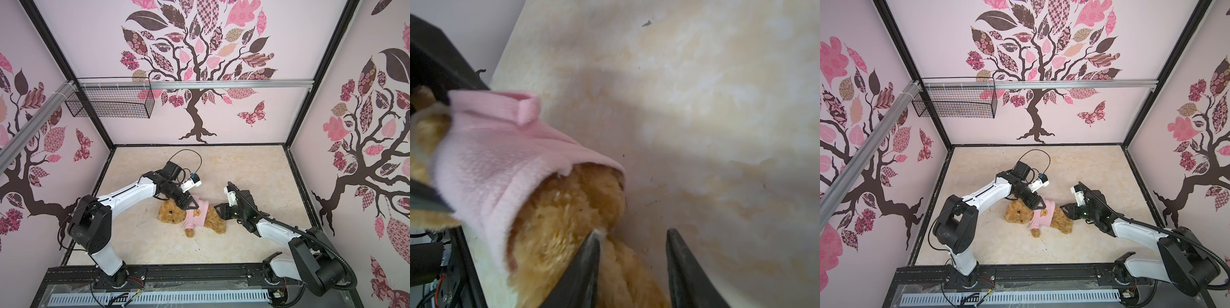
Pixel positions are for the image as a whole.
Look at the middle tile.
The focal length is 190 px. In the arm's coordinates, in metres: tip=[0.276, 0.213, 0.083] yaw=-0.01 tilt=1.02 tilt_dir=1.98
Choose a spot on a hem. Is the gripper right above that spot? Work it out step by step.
Hem: pixel (503, 220)
Going straight down, the gripper lands at: (679, 233)
Offset right in the image ≈ -0.044 m
Offset up in the image ≈ 0.009 m
Image right, in the arm's axes = (cos(yaw), sin(yaw)) = (cos(-0.01), sin(-0.01)) = (1.000, -0.010)
Image up, in the arm's axes = (-sin(yaw), cos(yaw)) = (0.010, 1.000)
Move = offset right × image right + offset up × image up = -0.044 × (1.000, -0.010) + 0.009 × (0.010, 1.000) = (-0.044, 0.009) m
Goal = tip + move = (0.276, 0.213) + (-0.044, 0.009) = (0.232, 0.222) m
Length of the move = √((-0.044)² + 0.009²) = 0.045 m
Lined up (within 0.02 m)? 0.045 ≥ 0.02, so no
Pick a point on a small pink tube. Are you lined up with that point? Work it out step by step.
Small pink tube: pixel (528, 109)
Going straight down, the gripper lands at: (679, 233)
Offset right in the image ≈ -0.059 m
Offset up in the image ≈ 0.073 m
Image right, in the arm's axes = (cos(yaw), sin(yaw)) = (cos(-0.01), sin(-0.01)) = (1.000, -0.010)
Image up, in the arm's axes = (-sin(yaw), cos(yaw)) = (0.010, 1.000)
Move = offset right × image right + offset up × image up = -0.059 × (1.000, -0.010) + 0.073 × (0.010, 1.000) = (-0.058, 0.074) m
Goal = tip + move = (0.276, 0.213) + (-0.058, 0.074) = (0.218, 0.287) m
Length of the move = √((-0.058)² + 0.074²) = 0.094 m
Lined up (within 0.02 m)? 0.094 ≥ 0.02, so no
